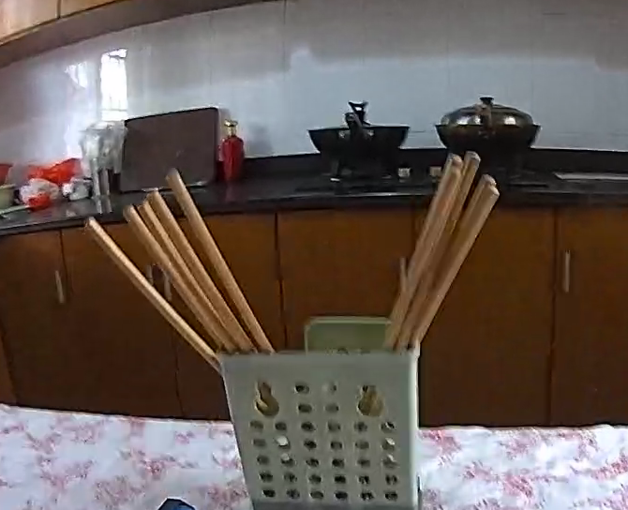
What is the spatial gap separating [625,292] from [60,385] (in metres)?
1.86

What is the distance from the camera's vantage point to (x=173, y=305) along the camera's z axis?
1.71 m

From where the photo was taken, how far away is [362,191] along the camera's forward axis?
1554mm

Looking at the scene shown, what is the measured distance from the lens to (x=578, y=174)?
6.103ft

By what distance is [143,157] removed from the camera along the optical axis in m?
2.19

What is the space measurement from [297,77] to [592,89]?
1061 millimetres

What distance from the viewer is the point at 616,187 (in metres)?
1.45

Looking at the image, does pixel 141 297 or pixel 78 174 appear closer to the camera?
pixel 141 297

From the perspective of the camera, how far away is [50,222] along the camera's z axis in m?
1.78

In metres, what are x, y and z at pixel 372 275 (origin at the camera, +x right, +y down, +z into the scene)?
(0.157, 0.054, 1.556)

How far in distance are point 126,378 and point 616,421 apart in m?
1.55

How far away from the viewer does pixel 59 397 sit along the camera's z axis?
191.2 cm

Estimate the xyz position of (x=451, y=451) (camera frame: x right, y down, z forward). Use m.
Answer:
(0.118, 0.173, 0.479)

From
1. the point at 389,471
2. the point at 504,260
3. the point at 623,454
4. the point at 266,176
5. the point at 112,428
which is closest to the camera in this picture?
the point at 389,471

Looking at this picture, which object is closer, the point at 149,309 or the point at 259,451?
the point at 259,451

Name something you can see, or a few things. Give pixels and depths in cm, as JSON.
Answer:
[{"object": "caddy", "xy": [333, 452], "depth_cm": 37.7}]

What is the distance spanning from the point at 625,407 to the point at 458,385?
0.51 m

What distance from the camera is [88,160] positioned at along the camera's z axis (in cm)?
222.7
